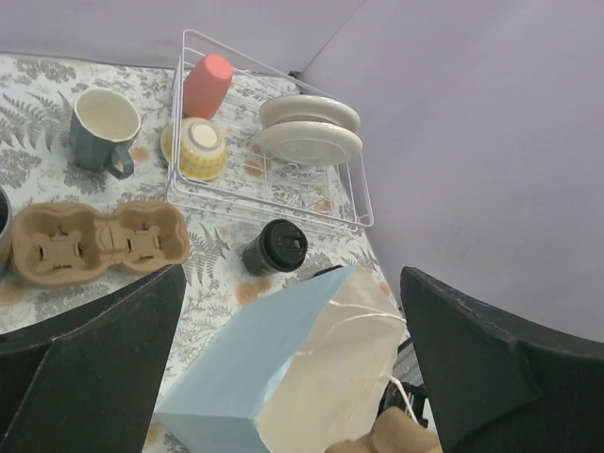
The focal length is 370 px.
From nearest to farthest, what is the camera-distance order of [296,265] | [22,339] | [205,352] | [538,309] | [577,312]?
1. [22,339]
2. [205,352]
3. [296,265]
4. [577,312]
5. [538,309]

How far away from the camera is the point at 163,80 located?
0.71 metres

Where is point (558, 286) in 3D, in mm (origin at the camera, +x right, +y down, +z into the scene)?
(483, 103, 670)

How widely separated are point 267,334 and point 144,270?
7.67 inches

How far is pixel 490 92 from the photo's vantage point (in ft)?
2.25

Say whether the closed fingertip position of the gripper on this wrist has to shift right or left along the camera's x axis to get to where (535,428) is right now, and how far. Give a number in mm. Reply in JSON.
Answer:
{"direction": "right", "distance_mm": 46}

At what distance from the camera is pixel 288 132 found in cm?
65.5

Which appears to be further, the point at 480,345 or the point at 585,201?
the point at 585,201

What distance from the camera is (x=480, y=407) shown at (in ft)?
0.28

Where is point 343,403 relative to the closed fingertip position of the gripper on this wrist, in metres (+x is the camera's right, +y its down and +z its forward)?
(0.052, 0.159, 0.226)

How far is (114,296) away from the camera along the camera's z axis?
10.5cm

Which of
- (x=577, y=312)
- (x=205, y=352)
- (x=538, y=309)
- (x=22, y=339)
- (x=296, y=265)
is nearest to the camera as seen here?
(x=22, y=339)

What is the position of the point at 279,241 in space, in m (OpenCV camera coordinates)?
(-0.024, 0.018, 0.596)

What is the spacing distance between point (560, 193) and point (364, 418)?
0.53 metres

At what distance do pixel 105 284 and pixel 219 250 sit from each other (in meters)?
0.19

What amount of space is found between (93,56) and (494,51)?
718 millimetres

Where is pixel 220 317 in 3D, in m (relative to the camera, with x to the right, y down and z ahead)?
(-0.121, 0.143, 0.603)

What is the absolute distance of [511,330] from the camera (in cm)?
8.1

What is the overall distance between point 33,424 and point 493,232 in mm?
801

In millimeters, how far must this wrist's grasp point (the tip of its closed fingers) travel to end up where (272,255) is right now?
437

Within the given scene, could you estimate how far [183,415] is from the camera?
1.381ft

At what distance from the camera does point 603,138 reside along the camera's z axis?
0.58m

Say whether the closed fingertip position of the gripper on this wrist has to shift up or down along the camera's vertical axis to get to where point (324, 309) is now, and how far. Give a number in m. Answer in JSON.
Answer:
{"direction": "down", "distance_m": 0.064}

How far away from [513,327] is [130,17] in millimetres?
718

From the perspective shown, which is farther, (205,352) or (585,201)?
(585,201)

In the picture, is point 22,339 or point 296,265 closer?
point 22,339

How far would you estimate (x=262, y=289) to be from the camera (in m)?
0.67
